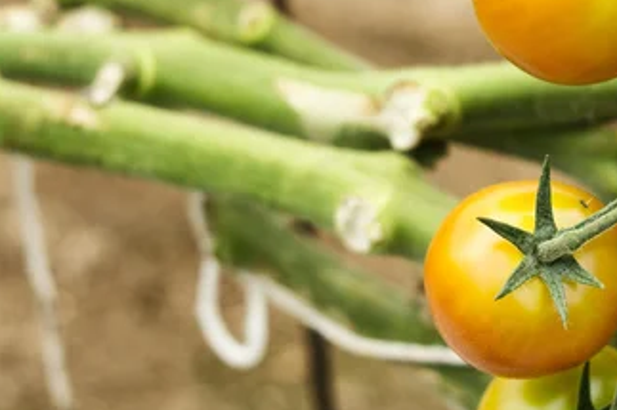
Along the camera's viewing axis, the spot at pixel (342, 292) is 0.44 m out.
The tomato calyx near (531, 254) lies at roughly 0.27 m from the camera.
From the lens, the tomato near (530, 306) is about 0.28 m away.
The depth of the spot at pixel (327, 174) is 0.37 m.
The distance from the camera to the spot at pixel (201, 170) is 0.39 m.
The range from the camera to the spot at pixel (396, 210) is 0.35 m.
